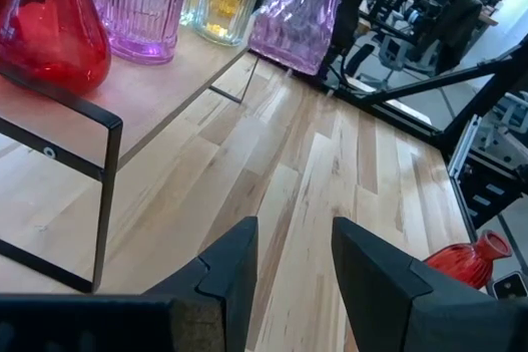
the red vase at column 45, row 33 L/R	left
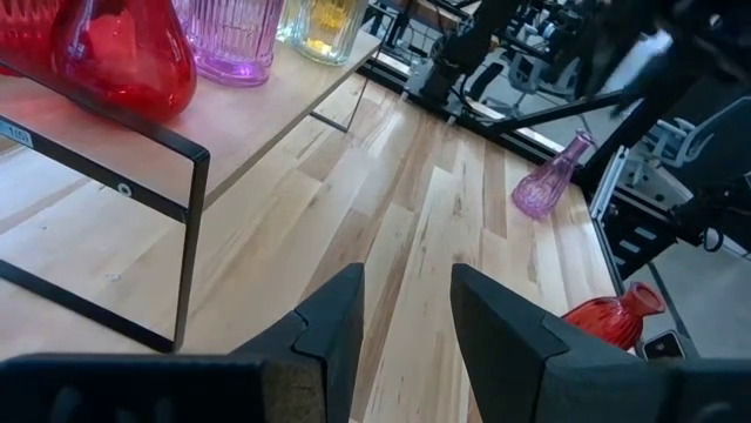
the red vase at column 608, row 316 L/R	right
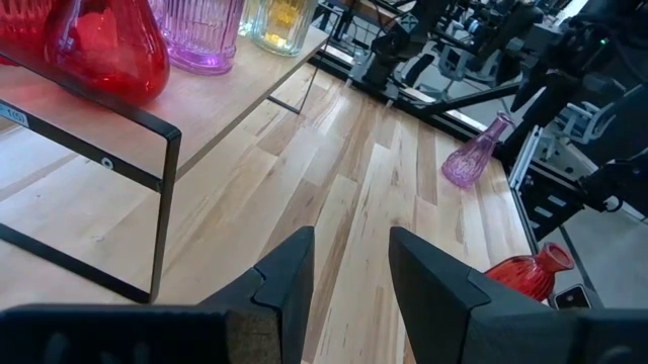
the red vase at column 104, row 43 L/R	left
